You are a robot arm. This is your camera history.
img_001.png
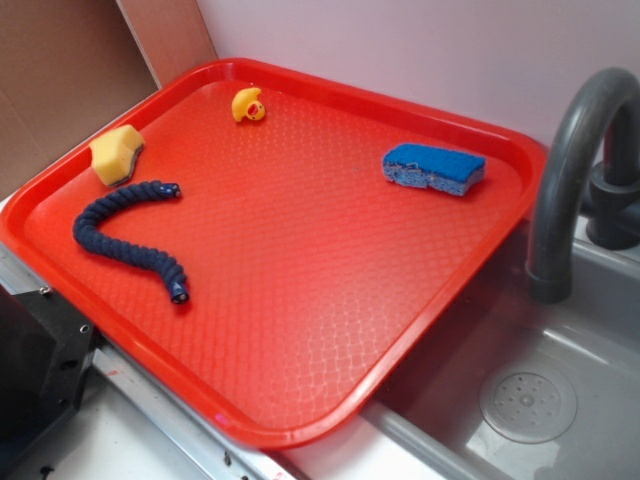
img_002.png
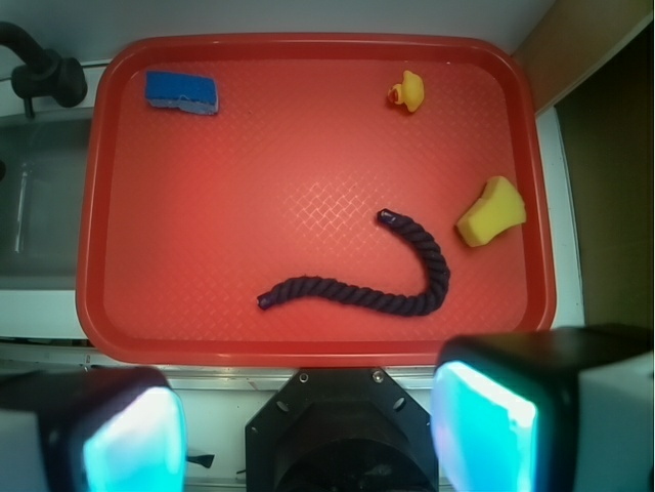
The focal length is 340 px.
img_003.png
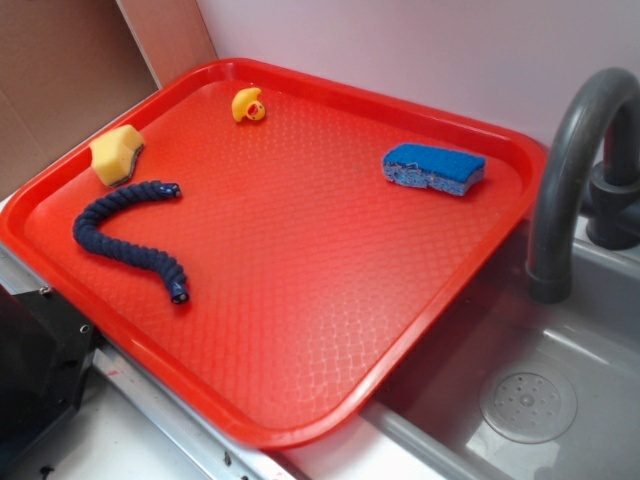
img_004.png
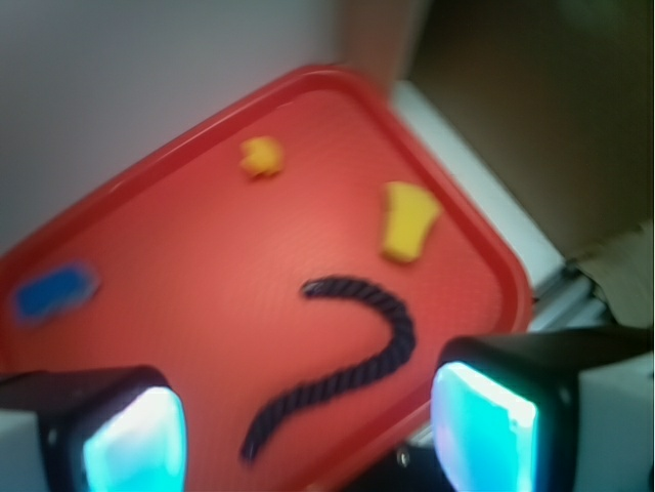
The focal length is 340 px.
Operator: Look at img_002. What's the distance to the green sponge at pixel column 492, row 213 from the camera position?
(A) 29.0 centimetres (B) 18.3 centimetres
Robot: (A) 29.0 centimetres
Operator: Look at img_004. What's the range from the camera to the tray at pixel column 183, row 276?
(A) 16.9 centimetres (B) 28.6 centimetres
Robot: (B) 28.6 centimetres
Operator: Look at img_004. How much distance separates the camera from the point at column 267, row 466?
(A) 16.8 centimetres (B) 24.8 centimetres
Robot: (B) 24.8 centimetres
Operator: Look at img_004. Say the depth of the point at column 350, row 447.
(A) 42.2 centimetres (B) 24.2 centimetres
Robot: (B) 24.2 centimetres
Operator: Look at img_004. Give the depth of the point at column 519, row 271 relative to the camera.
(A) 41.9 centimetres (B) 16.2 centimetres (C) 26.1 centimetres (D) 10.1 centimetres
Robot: (C) 26.1 centimetres
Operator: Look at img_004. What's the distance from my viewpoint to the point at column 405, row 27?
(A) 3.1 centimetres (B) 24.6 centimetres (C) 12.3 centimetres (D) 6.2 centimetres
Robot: (B) 24.6 centimetres
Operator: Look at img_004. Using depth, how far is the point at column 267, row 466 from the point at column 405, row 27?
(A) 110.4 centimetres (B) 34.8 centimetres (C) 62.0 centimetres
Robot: (B) 34.8 centimetres
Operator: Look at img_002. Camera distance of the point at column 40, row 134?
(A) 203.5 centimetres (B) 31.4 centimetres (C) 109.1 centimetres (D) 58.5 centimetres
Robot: (B) 31.4 centimetres
